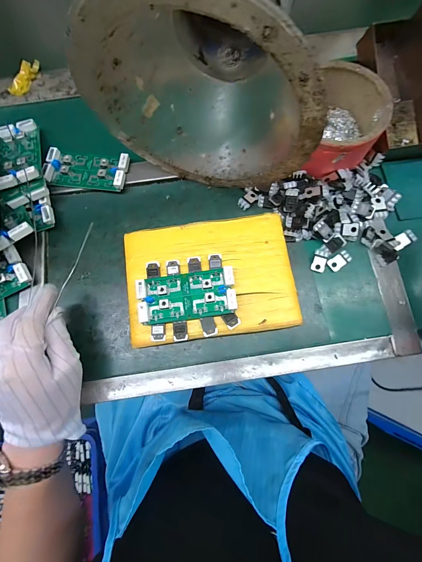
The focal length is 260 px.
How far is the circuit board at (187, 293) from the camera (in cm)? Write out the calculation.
Opposite edges: (136, 296), (236, 296)
Physical size ≈ 11.4 cm
Size in the image = 236 - 136 = 100 px
Distance = focal length * physical size / size in the image = 260 * 11.4 / 100 = 29.6 cm
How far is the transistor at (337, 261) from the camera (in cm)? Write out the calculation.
Opposite edges: (329, 268), (348, 253)
Physical size ≈ 3.0 cm
Size in the image = sqrt((348 - 329)^2 + (268 - 253)^2) = 24 px
Distance = focal length * physical size / size in the image = 260 * 3.0 / 24 = 32.5 cm
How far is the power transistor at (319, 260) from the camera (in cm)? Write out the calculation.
Opposite edges: (322, 251), (315, 272)
Physical size ≈ 2.8 cm
Size in the image = sqrt((322 - 315)^2 + (272 - 251)^2) = 22 px
Distance = focal length * physical size / size in the image = 260 * 2.8 / 22 = 33.1 cm
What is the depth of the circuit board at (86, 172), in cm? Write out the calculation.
Opposite edges: (43, 166), (127, 173)
Physical size ≈ 11.2 cm
Size in the image = sqrt((127 - 43)^2 + (173 - 166)^2) = 84 px
Distance = focal length * physical size / size in the image = 260 * 11.2 / 84 = 34.7 cm
